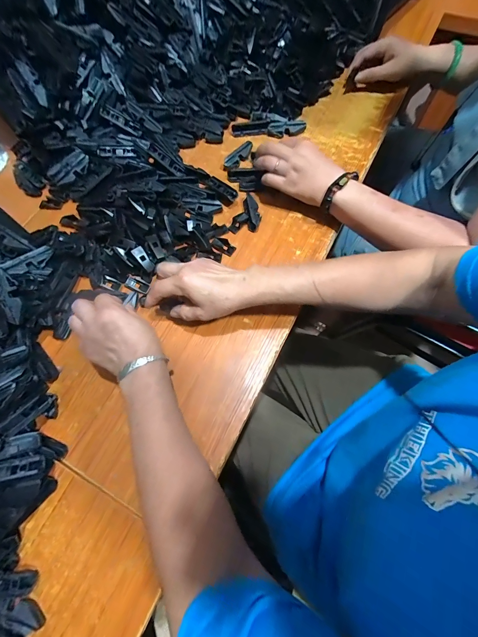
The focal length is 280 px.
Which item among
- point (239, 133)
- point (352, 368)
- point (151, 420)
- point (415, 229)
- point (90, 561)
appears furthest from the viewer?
point (239, 133)

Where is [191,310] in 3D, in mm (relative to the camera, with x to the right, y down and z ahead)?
(-62, -11, 367)

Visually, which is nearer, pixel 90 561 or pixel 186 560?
pixel 186 560

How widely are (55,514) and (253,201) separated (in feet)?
1.719

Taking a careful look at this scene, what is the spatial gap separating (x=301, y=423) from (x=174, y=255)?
0.370 m

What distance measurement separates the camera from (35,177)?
1.726 feet

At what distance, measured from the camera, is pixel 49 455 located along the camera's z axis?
0.346m

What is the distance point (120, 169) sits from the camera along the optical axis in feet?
1.643

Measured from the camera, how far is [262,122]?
0.550 metres

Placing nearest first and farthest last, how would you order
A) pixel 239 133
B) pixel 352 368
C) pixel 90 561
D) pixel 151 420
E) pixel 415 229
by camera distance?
pixel 151 420
pixel 90 561
pixel 415 229
pixel 352 368
pixel 239 133

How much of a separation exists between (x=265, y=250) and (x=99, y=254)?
0.270 meters

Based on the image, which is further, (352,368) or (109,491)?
(352,368)

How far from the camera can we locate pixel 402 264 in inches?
12.50

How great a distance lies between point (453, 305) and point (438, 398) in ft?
0.358

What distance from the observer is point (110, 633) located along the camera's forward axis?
294 mm

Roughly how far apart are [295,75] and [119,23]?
348 mm

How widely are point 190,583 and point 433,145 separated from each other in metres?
0.694

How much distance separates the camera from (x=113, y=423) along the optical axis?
36.7cm

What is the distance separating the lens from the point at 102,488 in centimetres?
34.2

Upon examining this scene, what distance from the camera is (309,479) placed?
0.393 metres

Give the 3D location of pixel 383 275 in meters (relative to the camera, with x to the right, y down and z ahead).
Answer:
(0.167, -0.050, 0.321)

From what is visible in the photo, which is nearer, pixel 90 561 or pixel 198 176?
pixel 90 561

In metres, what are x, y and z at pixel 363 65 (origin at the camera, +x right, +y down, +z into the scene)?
(0.251, -0.513, 0.564)
